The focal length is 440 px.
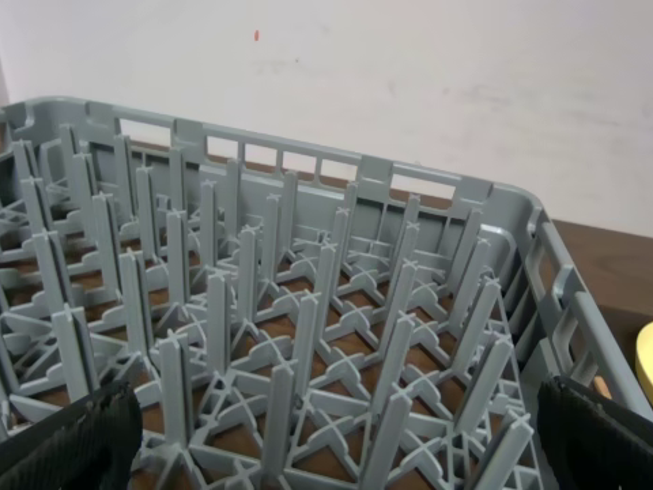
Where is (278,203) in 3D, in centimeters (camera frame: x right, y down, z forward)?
(-3.8, -3.3, 35.3)

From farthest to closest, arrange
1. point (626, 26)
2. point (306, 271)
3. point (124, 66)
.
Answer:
point (124, 66), point (626, 26), point (306, 271)

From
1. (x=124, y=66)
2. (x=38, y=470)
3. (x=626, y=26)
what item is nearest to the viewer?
(x=38, y=470)

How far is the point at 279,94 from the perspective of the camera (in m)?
0.571

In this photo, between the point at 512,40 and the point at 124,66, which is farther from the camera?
the point at 124,66

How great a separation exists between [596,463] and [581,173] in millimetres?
587

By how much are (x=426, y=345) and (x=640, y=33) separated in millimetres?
439

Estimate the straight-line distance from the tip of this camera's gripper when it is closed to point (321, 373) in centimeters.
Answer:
22.6

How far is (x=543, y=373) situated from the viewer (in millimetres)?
281

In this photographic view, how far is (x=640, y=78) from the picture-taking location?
0.503 metres

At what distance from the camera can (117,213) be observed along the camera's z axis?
45.3 cm

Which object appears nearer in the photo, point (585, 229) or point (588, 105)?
point (588, 105)

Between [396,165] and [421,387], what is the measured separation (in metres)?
0.206

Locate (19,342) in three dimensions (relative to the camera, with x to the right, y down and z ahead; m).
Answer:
(-0.201, 0.064, 0.291)

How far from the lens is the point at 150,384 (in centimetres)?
26.7

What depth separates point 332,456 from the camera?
259 mm

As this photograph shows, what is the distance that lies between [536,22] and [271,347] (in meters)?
0.462

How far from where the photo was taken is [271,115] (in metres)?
0.586

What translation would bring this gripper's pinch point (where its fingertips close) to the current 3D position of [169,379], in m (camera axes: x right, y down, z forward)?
(-0.078, 0.031, 0.121)

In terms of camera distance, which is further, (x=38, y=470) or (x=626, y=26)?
(x=626, y=26)

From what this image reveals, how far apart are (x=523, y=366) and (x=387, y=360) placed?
146mm

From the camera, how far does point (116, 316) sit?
32.0 centimetres

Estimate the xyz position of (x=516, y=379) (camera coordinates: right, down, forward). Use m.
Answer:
(0.138, 0.097, 0.316)

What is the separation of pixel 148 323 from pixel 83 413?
228 mm

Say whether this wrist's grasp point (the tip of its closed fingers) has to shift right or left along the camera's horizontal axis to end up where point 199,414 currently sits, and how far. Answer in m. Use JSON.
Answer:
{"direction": "left", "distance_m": 0.077}

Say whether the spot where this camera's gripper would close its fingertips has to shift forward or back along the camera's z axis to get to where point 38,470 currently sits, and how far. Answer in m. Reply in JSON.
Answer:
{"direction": "back", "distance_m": 0.032}

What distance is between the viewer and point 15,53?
0.598 meters
